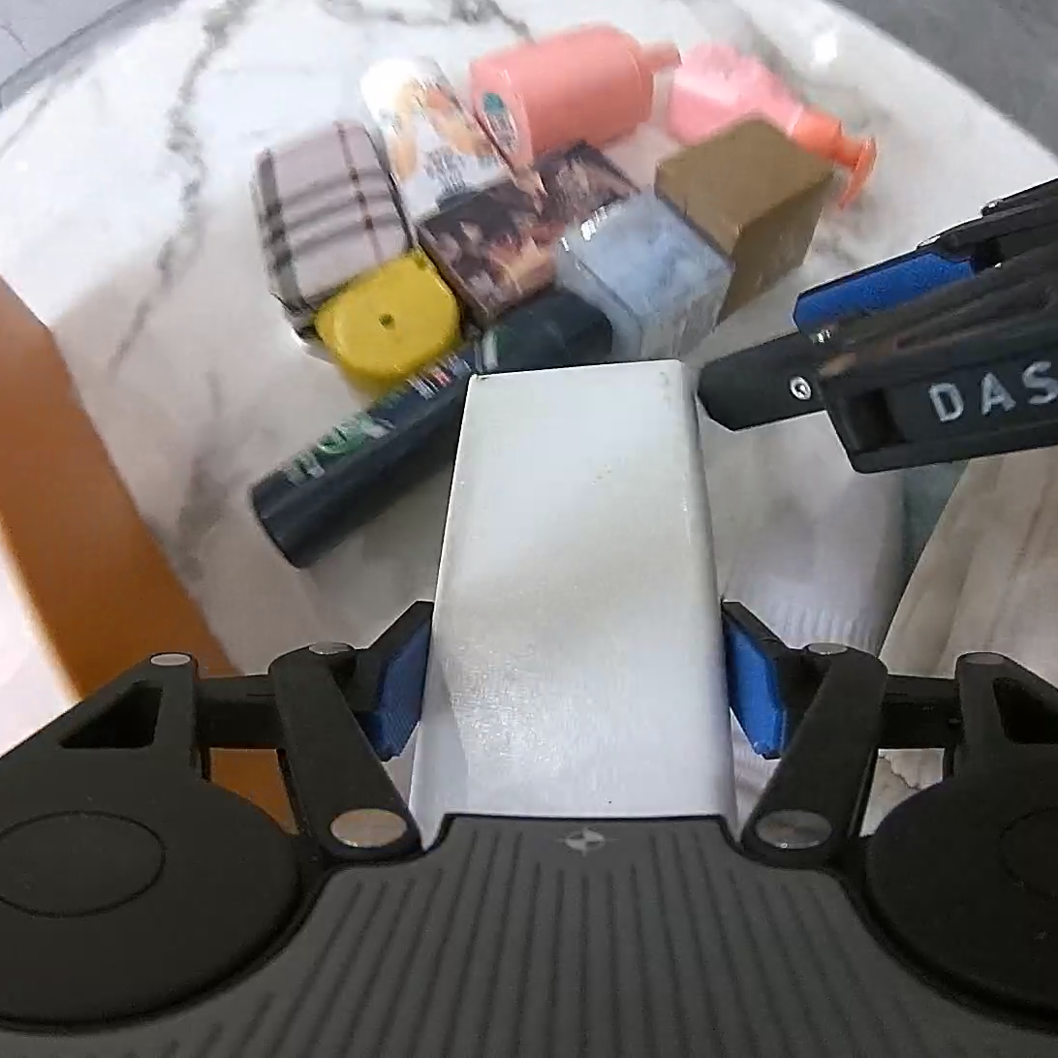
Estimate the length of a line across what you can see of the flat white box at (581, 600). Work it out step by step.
Real span ~ 5.2 cm
Endpoints: (434, 612), (718, 590)
Apparent span = sqrt((718 - 434)**2 + (612 - 590)**2) = 285 px
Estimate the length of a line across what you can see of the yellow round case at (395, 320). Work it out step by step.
Real span ~ 5.3 cm
Endpoints: (330, 360), (448, 289)
Apparent span = sqrt((448 - 330)**2 + (360 - 289)**2) = 138 px
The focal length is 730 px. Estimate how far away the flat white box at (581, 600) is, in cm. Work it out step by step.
Distance from the camera = focal length * real span / apparent span = 730 * 5.2 / 285 = 13.3 cm
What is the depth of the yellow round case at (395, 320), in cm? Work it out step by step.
Distance from the camera = focal length * real span / apparent span = 730 * 5.3 / 138 = 28.0 cm
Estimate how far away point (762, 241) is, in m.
0.258
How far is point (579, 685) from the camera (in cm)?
11.8
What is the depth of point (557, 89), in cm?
28.4
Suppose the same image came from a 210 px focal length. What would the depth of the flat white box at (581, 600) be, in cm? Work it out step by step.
Distance from the camera = focal length * real span / apparent span = 210 * 5.2 / 285 = 3.8 cm
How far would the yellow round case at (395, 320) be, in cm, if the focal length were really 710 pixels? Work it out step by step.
Distance from the camera = focal length * real span / apparent span = 710 * 5.3 / 138 = 27.3 cm
